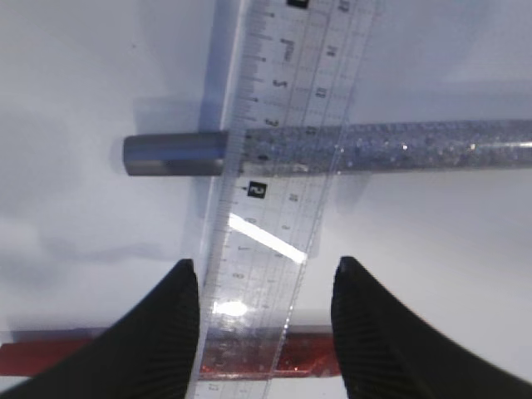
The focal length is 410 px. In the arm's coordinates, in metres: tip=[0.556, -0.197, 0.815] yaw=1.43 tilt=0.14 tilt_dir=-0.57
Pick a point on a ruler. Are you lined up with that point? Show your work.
Ruler: at (302, 47)
Spot straight below the gripper: (264, 262)
Gap right in the picture: about 0.008 m
Gap up in the picture: about 0.062 m
Picture right, in the arm's axes = (cos(yaw), sin(yaw)) = (cos(1.43), sin(1.43)) = (0.140, 0.990)
Picture up, in the arm's axes = (-sin(yaw), cos(yaw)) = (-0.990, 0.140)
Move = gap right * picture right + gap up * picture up = 0.008 * (0.140, 0.990) + 0.062 * (-0.990, 0.140) = (-0.060, 0.017) m
New position = tip + move = (0.556, -0.197) + (-0.060, 0.017) = (0.496, -0.180) m
Distance to move = sqrt((-0.060)^2 + 0.017^2) = 0.062 m
Lined up (within 0.02 m)? 0.062 >= 0.02, so no
